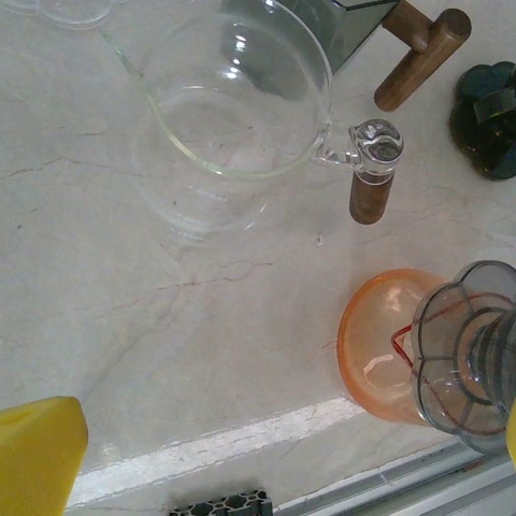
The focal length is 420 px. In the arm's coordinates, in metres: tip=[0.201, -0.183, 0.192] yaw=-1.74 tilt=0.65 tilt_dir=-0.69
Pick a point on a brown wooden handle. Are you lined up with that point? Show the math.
Brown wooden handle: pixel (450, 29)
Spot straight below the gripper: (192, 344)
Gap right in the image: about 0.116 m
Gap up in the image: about 0.165 m
Image right, in the arm's axes = (cos(yaw), sin(yaw)) = (cos(-1.74), sin(-1.74)) = (-0.168, -0.986)
Image up, in the arm's axes = (-sin(yaw), cos(yaw)) = (0.986, -0.168)
Move = gap right * image right + gap up * image up = 0.116 * (-0.168, -0.986) + 0.165 * (0.986, -0.168) = (0.143, -0.142) m
Goal = tip + move = (0.201, -0.183) + (0.143, -0.142) = (0.344, -0.325) m
Distance to move = sqrt(0.143^2 + (-0.142)^2) = 0.202 m
Lined up (within 0.02 m)? 0.202 >= 0.02, so no
